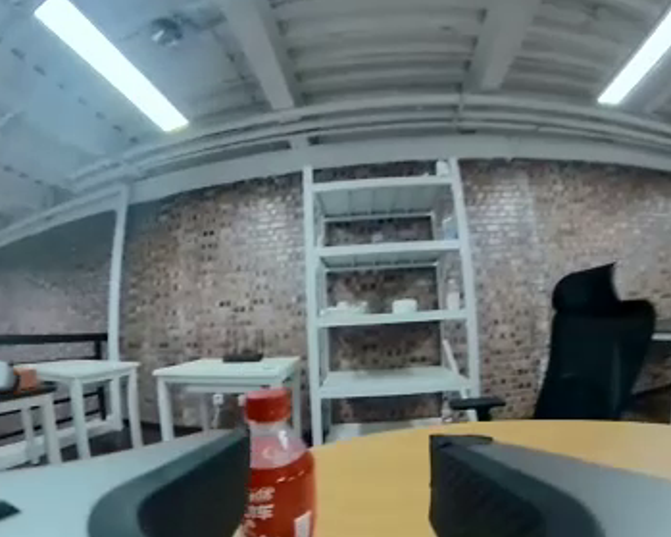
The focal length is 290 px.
When you look at this picture and think about how far things are from the camera, which would you say is nearer, the spot at (118, 432) or the spot at (133, 179)?
Answer: spot at (118, 432)
What depth would a depth sensor at the camera report for the spot at (323, 122) (feet)? Just the number.
Answer: 7.4
Find the depth of the spot at (472, 139). I need it in feet. Just the number.
Answer: 8.1
Does the spot at (537, 285) lie beyond 12 ft of the camera? Yes or no?
Answer: No
Tell me the distance from the viewpoint to the spot at (341, 405). I need it in feet. Just the number.
Answer: 7.1
Depth estimate for the spot at (247, 332), please. I need it in feet. Just the number.
Answer: 8.0
